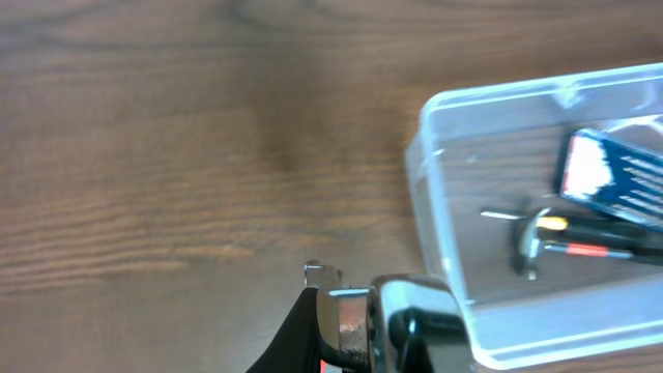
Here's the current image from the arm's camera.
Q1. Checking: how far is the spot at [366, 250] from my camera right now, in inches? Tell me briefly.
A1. The spot at [366, 250] has a depth from the camera of 12 inches.

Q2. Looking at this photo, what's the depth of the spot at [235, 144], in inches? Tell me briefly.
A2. The estimated depth of the spot at [235, 144] from the camera is 13 inches.

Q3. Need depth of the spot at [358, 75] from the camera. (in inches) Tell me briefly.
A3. Looking through the camera, the spot at [358, 75] is about 13 inches away.

